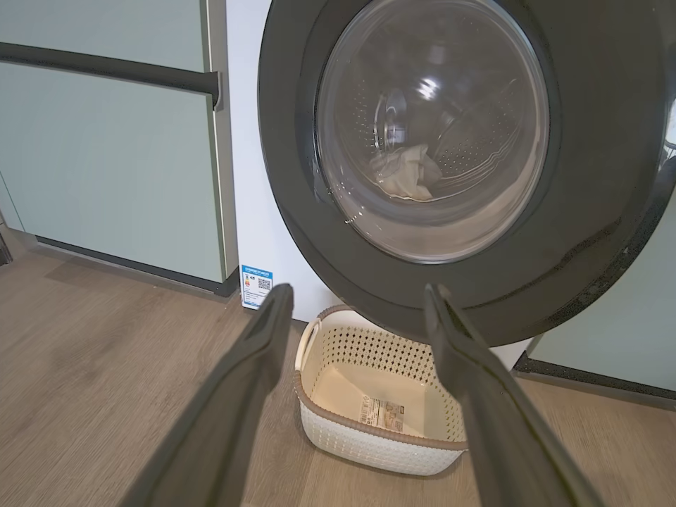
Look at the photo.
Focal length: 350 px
### I'm trying to figure out if the surface at column 398, row 355 or the surface at column 276, row 186 is closer to the camera. Which? Tell me briefly.
The surface at column 276, row 186, I think.

### is the surface at column 250, row 222 nearer to camera compared to the surface at column 224, row 111
No

### Determine the distance from the surface at column 398, row 355 to the surface at column 169, row 92. Tell me briefly.
I'd say 59.2 centimeters.

### Depth of the surface at column 169, row 92 from the viewer? Tell me briefly.
That's 53.0 centimeters.

### What's the z-distance of the surface at column 615, row 333 from the camera? Tell me briefly.
58.2 centimeters from the camera.

### please estimate depth for the surface at column 204, row 122
Tell me briefly.
The camera is 54.5 centimeters from the surface at column 204, row 122.

